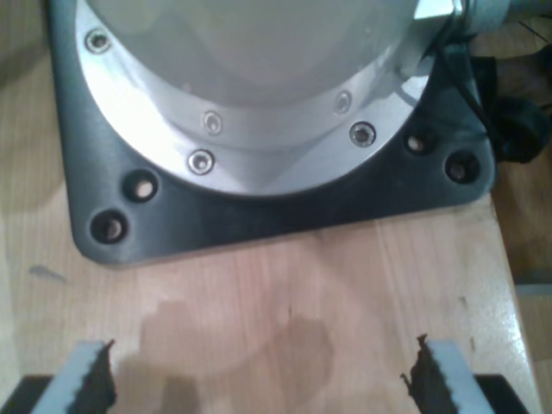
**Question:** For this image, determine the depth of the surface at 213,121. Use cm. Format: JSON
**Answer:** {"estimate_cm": 15.7}

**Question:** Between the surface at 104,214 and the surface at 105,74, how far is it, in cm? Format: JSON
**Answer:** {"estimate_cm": 4.6}

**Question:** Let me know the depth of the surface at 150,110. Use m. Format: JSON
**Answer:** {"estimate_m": 0.171}

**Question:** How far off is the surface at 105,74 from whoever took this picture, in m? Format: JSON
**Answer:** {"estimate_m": 0.173}

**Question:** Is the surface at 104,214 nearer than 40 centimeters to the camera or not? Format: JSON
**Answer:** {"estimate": true}

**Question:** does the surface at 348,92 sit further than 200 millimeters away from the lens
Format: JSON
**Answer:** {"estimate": false}

